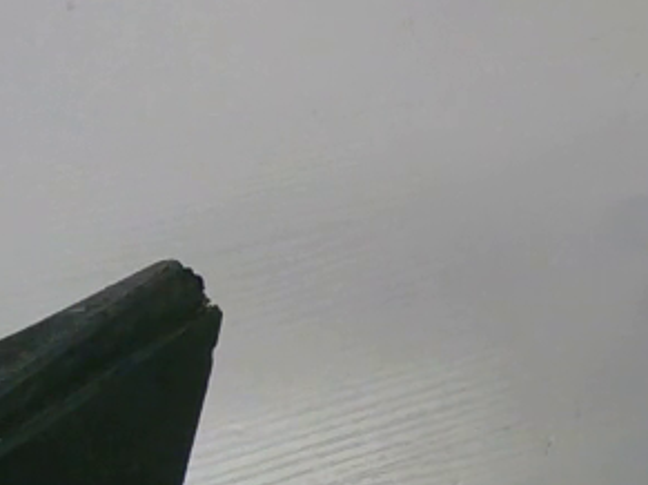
1. Where along the depth axis is the spot at (571, 468), counting from the camera? A rough figure will do. Reply in plain English.
That's 41 centimetres.
2. If you stretched a string from the spot at (537, 370) straight to the spot at (315, 219), how long would it be? A rough figure will do. Reply in plain English.
~12 centimetres
3. How far away does the spot at (254, 18) sit from the point where this was shot? A rough figure will do. Reply in plain English.
49 centimetres or so.
